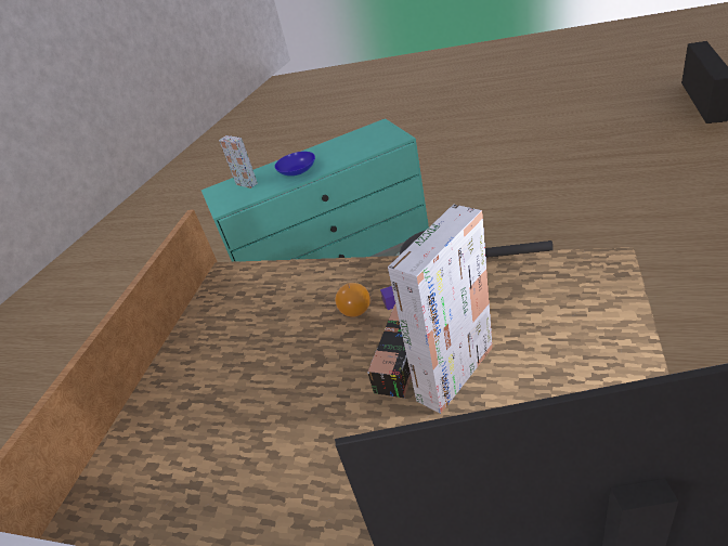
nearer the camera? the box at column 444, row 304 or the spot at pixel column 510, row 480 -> The spot at pixel column 510, row 480.
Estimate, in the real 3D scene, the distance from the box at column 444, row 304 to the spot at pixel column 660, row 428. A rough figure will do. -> Roughly 43 cm.
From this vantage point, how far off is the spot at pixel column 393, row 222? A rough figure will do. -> Roughly 231 cm.
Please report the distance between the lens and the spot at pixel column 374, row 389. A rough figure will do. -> Roughly 109 cm.
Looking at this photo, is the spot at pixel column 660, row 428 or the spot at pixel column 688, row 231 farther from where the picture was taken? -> The spot at pixel column 688, row 231.
